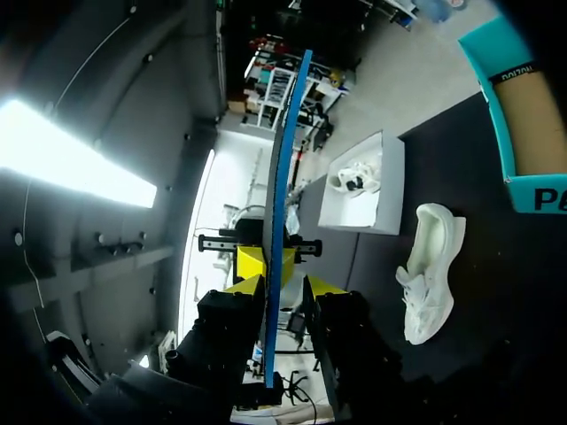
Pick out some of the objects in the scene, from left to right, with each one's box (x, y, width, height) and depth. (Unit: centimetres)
brown cardboard box: [228, 100, 17, 13], 434.3 cm
white open box: [319, 131, 86, 104], 43.0 cm
white shoe: [328, 162, 52, 35], 60.8 cm
white shoe: [396, 204, 70, 140], 22.2 cm

